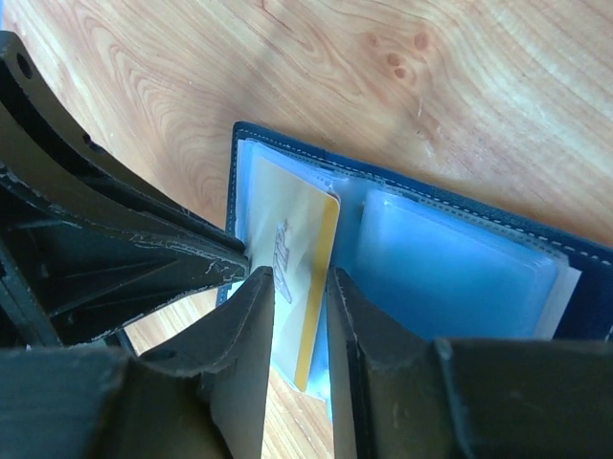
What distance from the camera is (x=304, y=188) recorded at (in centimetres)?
15.0

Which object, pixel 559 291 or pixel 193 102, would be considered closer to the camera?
pixel 559 291

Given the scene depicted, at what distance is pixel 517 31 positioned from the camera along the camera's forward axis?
113mm

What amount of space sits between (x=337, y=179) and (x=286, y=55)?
2.45 inches

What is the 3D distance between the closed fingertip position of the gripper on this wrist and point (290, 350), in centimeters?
3.9

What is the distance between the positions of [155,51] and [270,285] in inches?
6.90

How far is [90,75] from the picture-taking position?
0.290 m

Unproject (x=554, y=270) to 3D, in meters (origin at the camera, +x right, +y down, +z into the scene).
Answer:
(0.063, 0.010, 0.106)

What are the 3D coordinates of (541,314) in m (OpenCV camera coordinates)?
(0.061, 0.022, 0.108)

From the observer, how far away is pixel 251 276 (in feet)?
0.427

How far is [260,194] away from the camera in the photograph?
0.172 metres

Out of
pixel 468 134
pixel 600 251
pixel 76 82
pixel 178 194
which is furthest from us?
pixel 76 82

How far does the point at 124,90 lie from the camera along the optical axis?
0.858 feet

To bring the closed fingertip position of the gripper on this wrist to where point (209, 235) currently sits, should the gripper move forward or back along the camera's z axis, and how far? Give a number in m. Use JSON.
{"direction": "forward", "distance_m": 0.026}

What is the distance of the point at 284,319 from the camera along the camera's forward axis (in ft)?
0.553

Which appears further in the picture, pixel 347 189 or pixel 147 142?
pixel 147 142

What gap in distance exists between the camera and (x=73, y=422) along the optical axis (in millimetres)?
30

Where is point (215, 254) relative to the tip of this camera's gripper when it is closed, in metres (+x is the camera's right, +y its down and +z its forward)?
(-0.028, -0.007, 0.019)

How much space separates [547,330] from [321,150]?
9.7 cm

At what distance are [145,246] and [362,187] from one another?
0.080m

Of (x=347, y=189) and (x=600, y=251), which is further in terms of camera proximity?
(x=347, y=189)

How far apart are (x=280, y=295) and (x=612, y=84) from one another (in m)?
0.126

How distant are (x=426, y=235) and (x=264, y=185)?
7.3cm

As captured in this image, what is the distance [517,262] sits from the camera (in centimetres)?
10.8

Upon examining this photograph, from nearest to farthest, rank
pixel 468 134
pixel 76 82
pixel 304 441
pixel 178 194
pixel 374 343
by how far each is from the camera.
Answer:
pixel 374 343, pixel 468 134, pixel 304 441, pixel 178 194, pixel 76 82

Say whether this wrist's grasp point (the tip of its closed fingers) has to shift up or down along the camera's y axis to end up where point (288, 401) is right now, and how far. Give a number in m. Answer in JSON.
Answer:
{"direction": "down", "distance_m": 0.067}

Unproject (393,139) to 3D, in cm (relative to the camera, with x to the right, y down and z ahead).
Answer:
(3.0, -3.1, 14.3)
